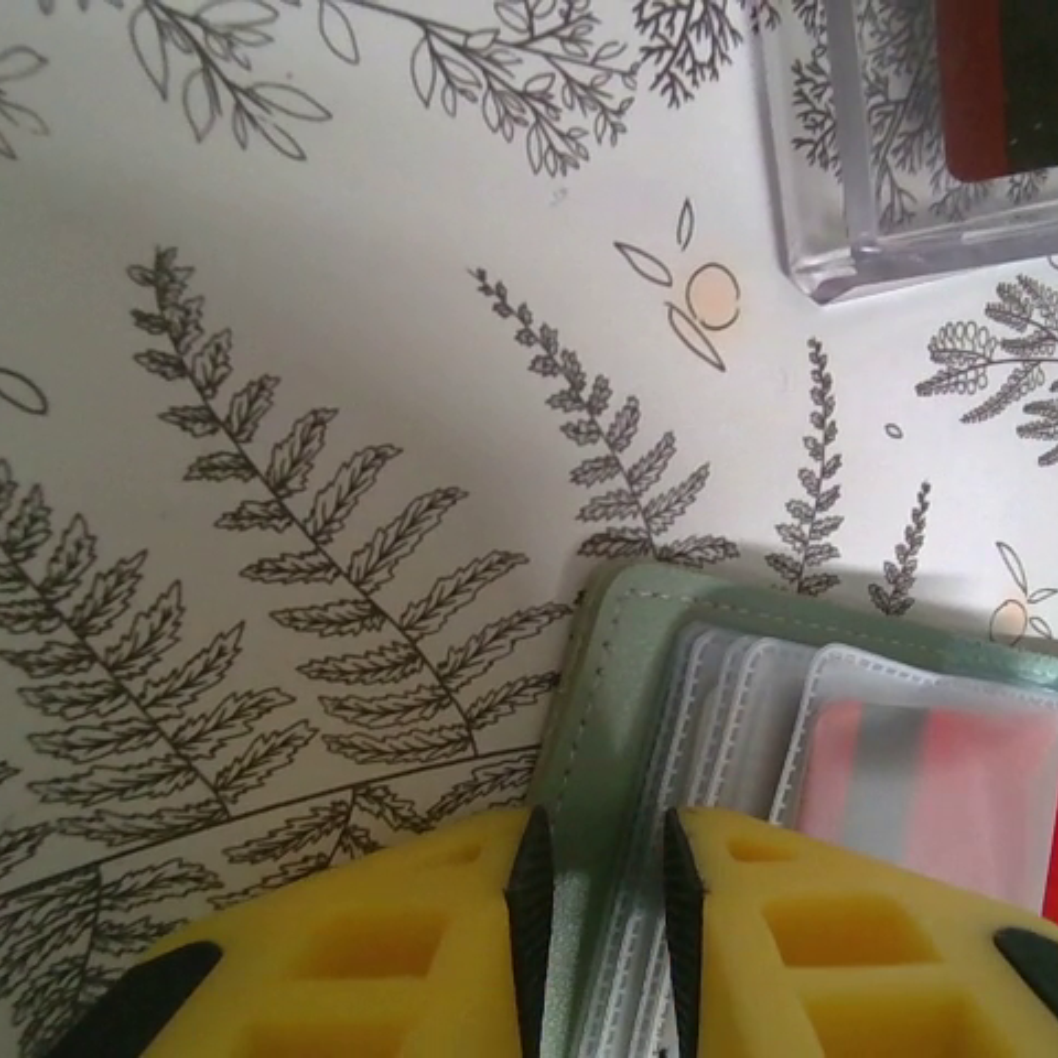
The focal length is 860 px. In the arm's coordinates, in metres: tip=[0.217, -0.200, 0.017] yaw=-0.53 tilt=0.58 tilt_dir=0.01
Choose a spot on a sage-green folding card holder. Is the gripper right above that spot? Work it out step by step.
Sage-green folding card holder: pixel (602, 732)
Spot straight below the gripper: (587, 830)
Gap right in the picture ≈ 0.002 m
Gap up in the picture ≈ 0.010 m
Picture right, in the arm's axes = (cos(yaw), sin(yaw)) = (cos(-0.53), sin(-0.53)) = (0.863, -0.506)
Picture up, in the arm's axes = (-sin(yaw), cos(yaw)) = (0.506, 0.863)
Move = gap right × picture right + gap up × picture up = 0.002 × (0.863, -0.506) + 0.010 × (0.506, 0.863) = (0.007, 0.008) m
Goal = tip + move = (0.217, -0.200) + (0.007, 0.008) = (0.224, -0.192) m
Distance to move = √(0.007² + 0.008²) = 0.011 m
Lined up (within 0.02 m)? 0.011 < 0.02, so yes
